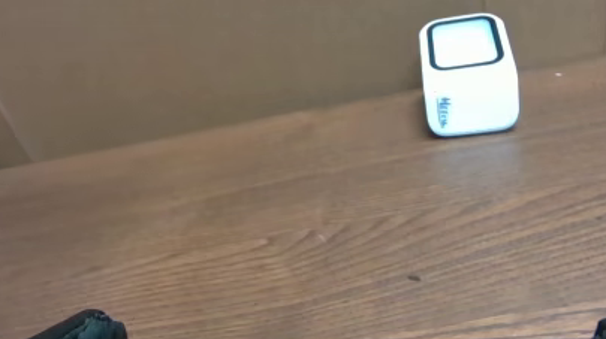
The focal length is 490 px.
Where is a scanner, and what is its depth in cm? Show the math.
Pixel: (472, 76)
Edges: (423, 79), (516, 70)
Size in the image = √((516 - 423)² + (79 - 70)²) = 93 px
True size ≈ 9.0 cm
Depth = focal length · true size / size in the image = 490 · 9.0 / 93 = 47.4 cm
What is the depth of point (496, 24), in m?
0.52
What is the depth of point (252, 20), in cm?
60.1
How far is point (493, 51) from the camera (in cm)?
48.9
